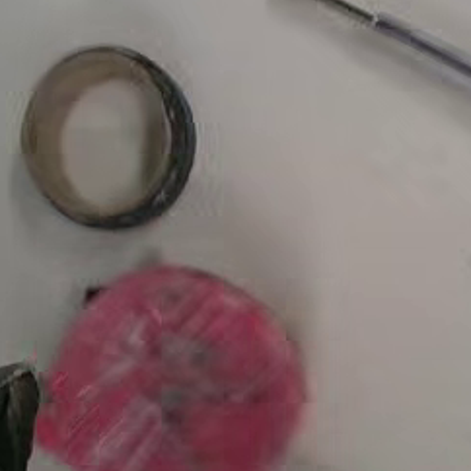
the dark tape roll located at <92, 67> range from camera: 16.9 cm
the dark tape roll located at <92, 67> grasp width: 4.1 cm
